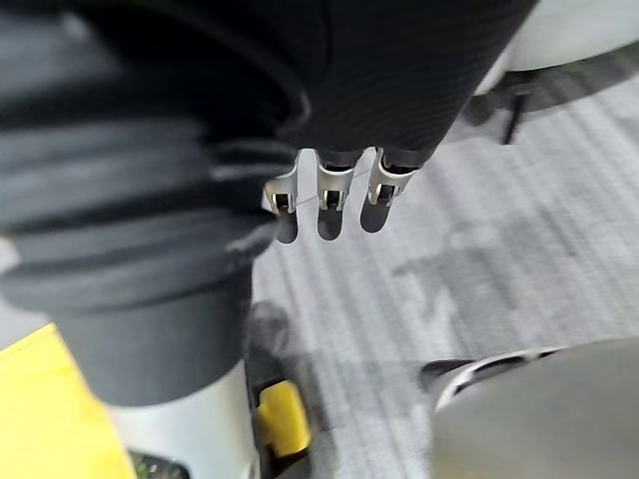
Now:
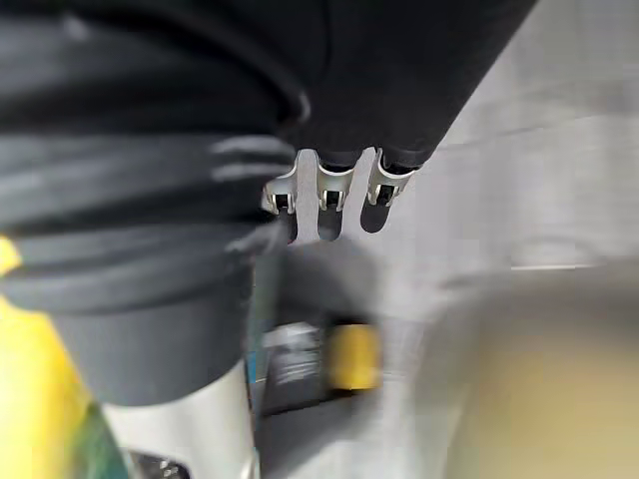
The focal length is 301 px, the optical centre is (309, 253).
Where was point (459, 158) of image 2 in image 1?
hidden
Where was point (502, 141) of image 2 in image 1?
[357, 175]
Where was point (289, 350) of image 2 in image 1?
hidden
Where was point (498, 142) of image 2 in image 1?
[355, 177]
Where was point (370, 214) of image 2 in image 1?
on the gripper
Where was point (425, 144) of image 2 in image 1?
on the gripper
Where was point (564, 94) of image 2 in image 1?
hidden
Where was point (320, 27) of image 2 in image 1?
on the gripper
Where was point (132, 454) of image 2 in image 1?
on the gripper
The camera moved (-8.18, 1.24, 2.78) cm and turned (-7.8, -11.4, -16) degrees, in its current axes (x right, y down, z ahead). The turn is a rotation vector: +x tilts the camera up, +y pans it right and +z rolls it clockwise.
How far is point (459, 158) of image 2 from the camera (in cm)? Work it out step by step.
Match in image 1: hidden, so can't triangulate
Estimated depth ≈ 59.8 cm
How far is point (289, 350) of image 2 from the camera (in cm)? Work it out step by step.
Match in image 1: hidden, so can't triangulate
Estimated depth ≈ 35.1 cm
